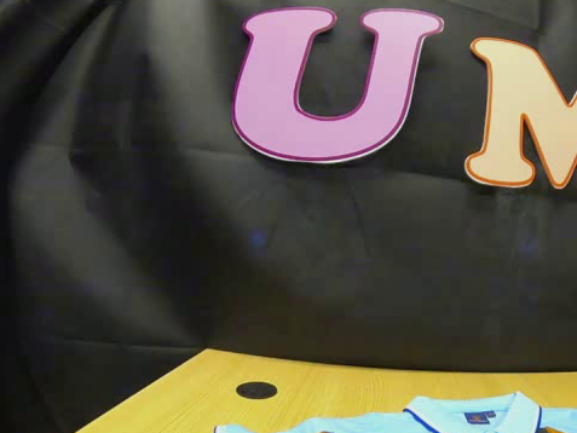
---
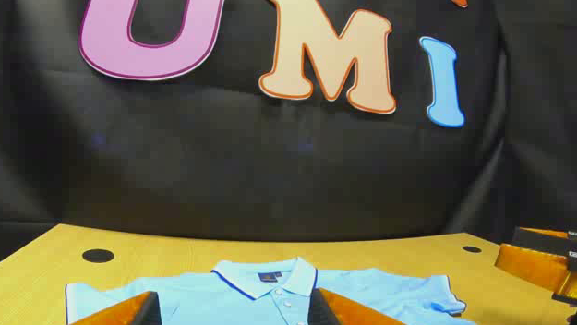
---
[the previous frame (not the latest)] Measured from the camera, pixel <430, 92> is 54.4 centimeters away.
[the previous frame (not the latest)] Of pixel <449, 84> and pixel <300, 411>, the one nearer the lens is pixel <300, 411>.
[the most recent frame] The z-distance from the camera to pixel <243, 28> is 53.7 centimeters.
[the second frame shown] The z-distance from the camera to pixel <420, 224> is 68.5 centimeters.
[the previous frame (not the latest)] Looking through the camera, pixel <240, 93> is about 60.6 centimeters away.
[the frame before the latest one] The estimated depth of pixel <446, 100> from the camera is 53.7 centimeters.
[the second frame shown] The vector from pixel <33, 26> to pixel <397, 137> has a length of 85.7 centimeters.
